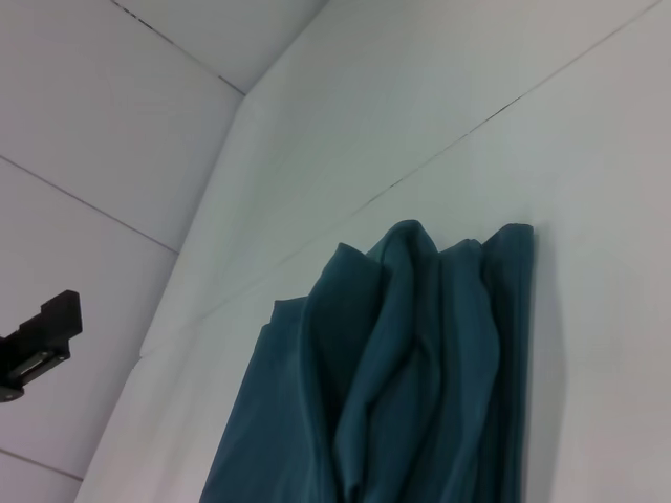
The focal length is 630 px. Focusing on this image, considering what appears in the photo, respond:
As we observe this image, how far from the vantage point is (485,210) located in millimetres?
394

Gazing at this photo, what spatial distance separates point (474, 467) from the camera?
0.894 ft

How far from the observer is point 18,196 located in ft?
3.160

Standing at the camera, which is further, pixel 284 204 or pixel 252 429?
pixel 284 204

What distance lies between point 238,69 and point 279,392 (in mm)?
903

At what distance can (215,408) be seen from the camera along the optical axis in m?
0.604

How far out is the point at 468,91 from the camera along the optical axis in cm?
49.7

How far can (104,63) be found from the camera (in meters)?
1.114

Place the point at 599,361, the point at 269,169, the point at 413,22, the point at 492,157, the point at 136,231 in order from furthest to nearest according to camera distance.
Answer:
1. the point at 136,231
2. the point at 269,169
3. the point at 413,22
4. the point at 492,157
5. the point at 599,361

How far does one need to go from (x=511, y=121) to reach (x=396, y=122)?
176 mm

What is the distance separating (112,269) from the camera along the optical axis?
1.012 m

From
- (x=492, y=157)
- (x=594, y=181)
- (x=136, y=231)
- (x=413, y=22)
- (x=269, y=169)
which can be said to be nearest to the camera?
(x=594, y=181)

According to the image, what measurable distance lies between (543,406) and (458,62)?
344 millimetres

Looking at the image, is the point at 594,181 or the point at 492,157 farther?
the point at 492,157

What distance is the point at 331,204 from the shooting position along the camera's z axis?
24.27 inches

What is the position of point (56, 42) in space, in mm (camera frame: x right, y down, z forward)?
(-477, -355, 1073)

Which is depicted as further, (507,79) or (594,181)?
(507,79)

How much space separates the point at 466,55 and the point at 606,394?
0.354 metres

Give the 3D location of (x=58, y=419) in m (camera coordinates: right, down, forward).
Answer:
(-0.395, 0.230, 0.894)

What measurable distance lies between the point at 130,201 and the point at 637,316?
93.9 cm

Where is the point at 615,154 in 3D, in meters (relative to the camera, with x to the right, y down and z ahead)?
(0.139, -0.051, 0.325)

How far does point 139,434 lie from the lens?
2.486 feet

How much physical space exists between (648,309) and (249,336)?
1.386ft
